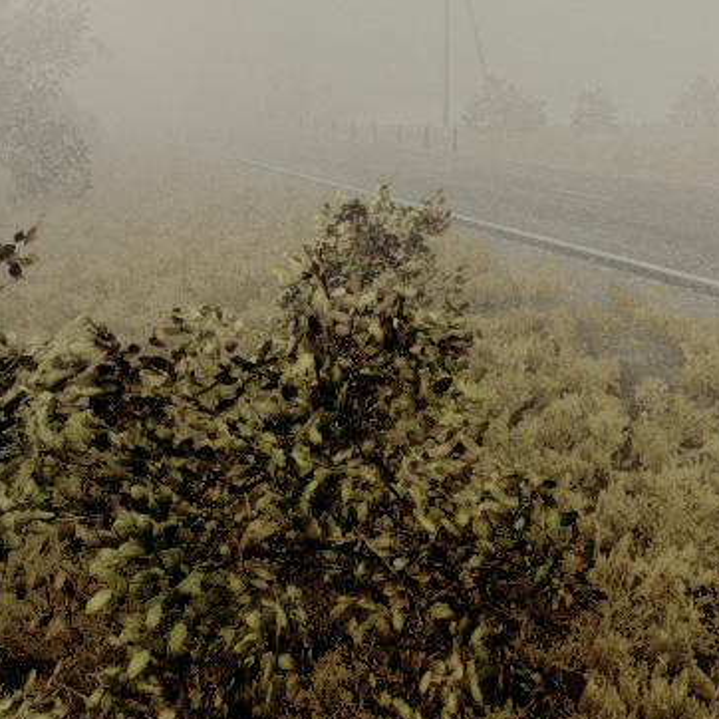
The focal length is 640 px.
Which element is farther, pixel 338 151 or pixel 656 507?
pixel 338 151

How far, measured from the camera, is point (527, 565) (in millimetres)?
3726

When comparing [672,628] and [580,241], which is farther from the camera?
[580,241]

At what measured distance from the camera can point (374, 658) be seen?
4.79m

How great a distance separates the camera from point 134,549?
3.24m

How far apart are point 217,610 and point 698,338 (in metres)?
7.11

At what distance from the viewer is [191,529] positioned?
11.9 ft

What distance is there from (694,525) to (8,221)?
20830 millimetres

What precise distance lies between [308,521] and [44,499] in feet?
4.92

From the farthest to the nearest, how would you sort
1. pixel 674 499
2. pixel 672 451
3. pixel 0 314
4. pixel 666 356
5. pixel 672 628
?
pixel 0 314, pixel 666 356, pixel 672 451, pixel 674 499, pixel 672 628

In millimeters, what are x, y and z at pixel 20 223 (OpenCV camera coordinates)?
(-10145, -4191, 19865)

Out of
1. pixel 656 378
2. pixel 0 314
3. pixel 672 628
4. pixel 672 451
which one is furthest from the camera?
pixel 0 314

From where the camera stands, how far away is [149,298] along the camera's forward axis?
11.7 metres

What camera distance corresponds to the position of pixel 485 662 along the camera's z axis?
3.32 meters

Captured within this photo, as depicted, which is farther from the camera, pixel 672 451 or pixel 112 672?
pixel 672 451

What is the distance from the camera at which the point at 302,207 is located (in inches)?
649

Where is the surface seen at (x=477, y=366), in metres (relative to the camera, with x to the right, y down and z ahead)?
(1.59, 0.07, 8.40)

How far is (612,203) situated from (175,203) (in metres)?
12.9

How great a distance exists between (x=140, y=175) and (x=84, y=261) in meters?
13.2
